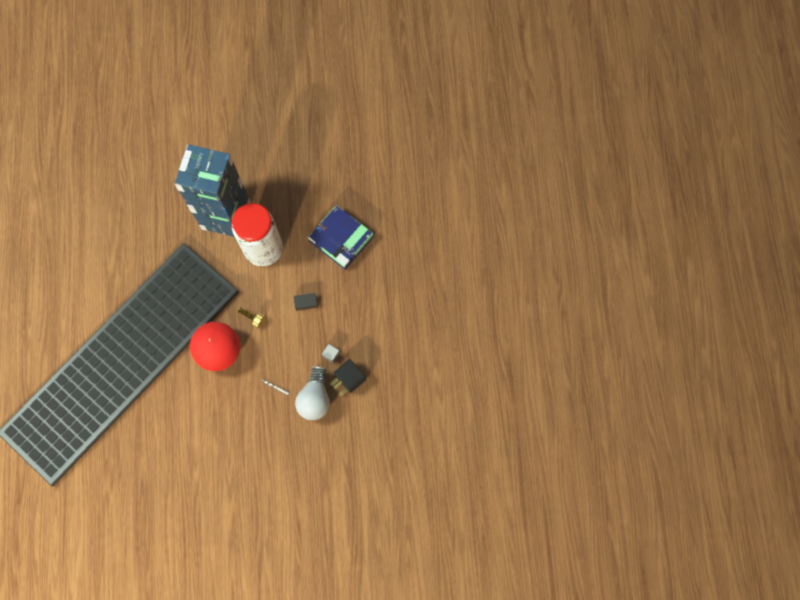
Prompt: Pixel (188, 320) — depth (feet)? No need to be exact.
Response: The depth is 6 ft.

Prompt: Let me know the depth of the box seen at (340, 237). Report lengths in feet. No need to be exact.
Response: Somewhere near 6 ft.

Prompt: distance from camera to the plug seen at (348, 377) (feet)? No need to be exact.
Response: Looks like 6 ft.

